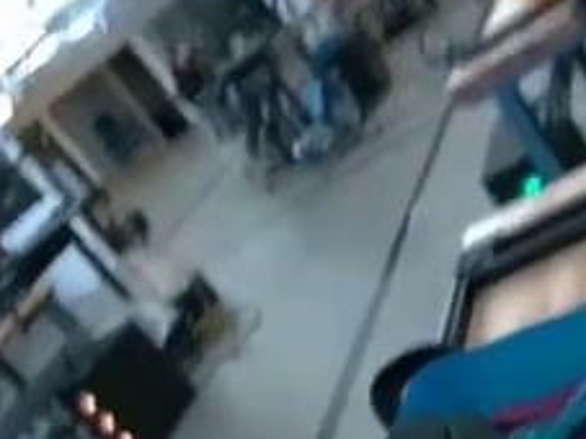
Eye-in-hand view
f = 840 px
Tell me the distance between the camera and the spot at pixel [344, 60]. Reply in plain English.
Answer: The range from the camera to the spot at pixel [344, 60] is 5.49 m.
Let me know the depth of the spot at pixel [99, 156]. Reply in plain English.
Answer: The z-distance from the camera to the spot at pixel [99, 156] is 5.36 m.
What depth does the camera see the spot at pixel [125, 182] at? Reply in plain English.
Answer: From the look of it, the spot at pixel [125, 182] is 5.38 m from the camera.
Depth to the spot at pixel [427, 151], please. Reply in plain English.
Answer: The range from the camera to the spot at pixel [427, 151] is 4.77 m.
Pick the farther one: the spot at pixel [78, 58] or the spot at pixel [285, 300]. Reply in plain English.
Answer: In this photo, of the spot at pixel [78, 58] and the spot at pixel [285, 300], the more distant one is the spot at pixel [78, 58].
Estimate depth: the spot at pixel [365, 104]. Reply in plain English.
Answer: In this image, the depth of the spot at pixel [365, 104] is roughly 5.63 m.
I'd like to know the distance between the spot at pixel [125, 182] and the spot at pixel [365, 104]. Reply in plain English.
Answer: The real-world distance between the spot at pixel [125, 182] and the spot at pixel [365, 104] is approximately 1.62 m.
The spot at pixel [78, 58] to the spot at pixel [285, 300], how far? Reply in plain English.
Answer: Measured point to point, the spot at pixel [78, 58] and the spot at pixel [285, 300] are 2.05 m apart.
